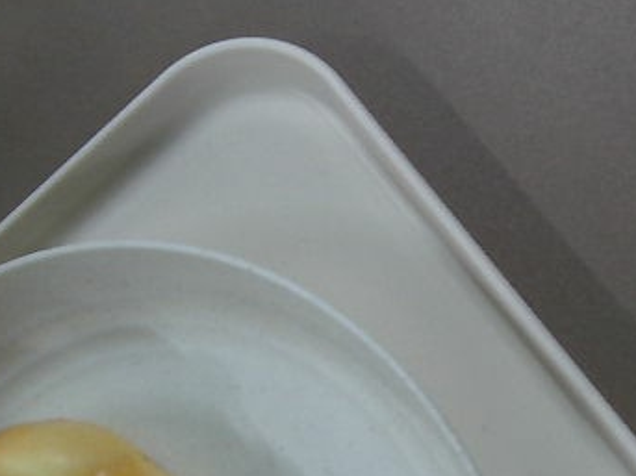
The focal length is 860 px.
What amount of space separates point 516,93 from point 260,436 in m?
0.105

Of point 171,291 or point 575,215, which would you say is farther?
point 171,291

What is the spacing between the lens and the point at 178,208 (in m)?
0.235

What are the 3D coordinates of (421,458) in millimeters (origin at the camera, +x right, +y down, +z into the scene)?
(24, 51, 195)

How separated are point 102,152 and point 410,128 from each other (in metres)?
0.084

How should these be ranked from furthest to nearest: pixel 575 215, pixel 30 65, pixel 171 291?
pixel 30 65, pixel 171 291, pixel 575 215

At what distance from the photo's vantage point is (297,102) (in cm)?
22.8

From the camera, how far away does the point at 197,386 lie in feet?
0.722

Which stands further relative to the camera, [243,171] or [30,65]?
[30,65]

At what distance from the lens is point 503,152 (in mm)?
207

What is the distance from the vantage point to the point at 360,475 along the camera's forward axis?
20.2 cm

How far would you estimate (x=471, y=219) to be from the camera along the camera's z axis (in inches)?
8.15

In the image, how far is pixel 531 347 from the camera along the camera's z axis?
0.193m

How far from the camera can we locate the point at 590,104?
20.1cm

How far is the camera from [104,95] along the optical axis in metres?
0.250

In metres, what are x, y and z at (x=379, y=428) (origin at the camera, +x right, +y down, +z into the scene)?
(0.014, 0.045, 0.201)

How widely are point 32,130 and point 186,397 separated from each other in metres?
0.092

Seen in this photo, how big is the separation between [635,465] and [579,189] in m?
0.065

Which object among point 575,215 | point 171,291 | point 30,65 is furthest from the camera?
point 30,65

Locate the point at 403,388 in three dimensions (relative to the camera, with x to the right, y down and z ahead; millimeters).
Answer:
(19, 35, 195)

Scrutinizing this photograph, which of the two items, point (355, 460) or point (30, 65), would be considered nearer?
point (355, 460)

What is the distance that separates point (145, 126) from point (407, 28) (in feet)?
0.243

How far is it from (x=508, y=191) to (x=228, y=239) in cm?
7.4
